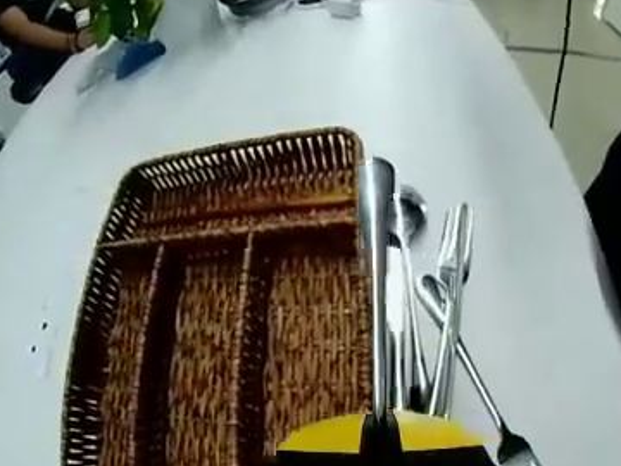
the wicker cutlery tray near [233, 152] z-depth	13.3 in.
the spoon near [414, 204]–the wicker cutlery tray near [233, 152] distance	6.9 in.
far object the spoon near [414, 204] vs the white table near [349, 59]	The white table.
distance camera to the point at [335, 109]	15.9 in.
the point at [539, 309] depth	9.2 in.
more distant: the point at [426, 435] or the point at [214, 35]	The point at [214, 35].
